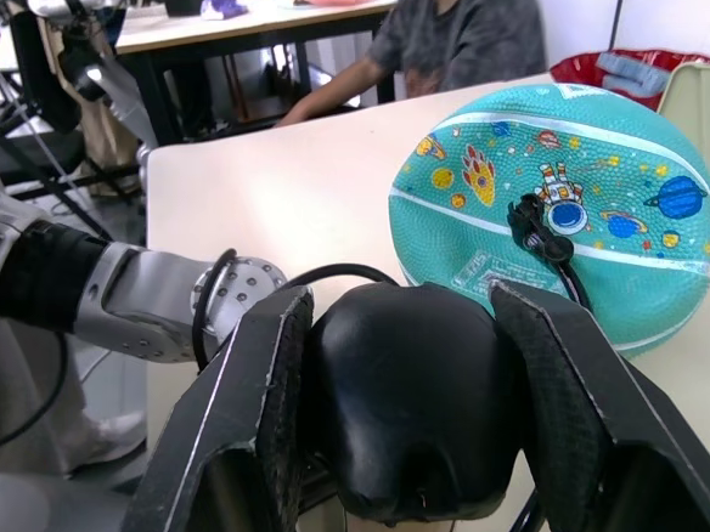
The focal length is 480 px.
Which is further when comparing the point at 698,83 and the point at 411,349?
the point at 698,83

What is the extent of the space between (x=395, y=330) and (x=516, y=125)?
21.1 centimetres

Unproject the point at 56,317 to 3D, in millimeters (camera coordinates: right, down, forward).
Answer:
(-162, 28, 256)

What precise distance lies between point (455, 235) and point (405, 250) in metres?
0.031

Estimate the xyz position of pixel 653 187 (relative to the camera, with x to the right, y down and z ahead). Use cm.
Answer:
(14.0, -3.7, 22.2)

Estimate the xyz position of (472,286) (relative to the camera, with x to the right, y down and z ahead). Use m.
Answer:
(0.065, 0.011, 0.265)

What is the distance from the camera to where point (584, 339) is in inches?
2.70

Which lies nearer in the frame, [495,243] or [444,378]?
[444,378]

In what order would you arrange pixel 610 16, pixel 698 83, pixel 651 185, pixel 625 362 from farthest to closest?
1. pixel 610 16
2. pixel 698 83
3. pixel 651 185
4. pixel 625 362

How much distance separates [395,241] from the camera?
0.289 meters

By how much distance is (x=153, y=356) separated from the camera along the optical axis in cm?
28.0

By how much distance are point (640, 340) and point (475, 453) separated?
19.6 cm

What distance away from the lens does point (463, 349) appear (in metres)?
0.076

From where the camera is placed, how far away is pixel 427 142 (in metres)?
0.284

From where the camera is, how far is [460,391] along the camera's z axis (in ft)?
0.234

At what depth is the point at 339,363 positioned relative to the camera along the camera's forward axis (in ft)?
0.251

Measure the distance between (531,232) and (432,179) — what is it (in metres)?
0.069

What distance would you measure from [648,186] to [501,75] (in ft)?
2.861

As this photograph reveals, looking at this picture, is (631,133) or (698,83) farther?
(698,83)

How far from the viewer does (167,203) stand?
53.5 cm

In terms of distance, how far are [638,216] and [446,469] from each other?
0.210 m

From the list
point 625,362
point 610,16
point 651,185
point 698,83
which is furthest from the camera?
point 610,16

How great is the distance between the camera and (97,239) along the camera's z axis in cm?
27.0
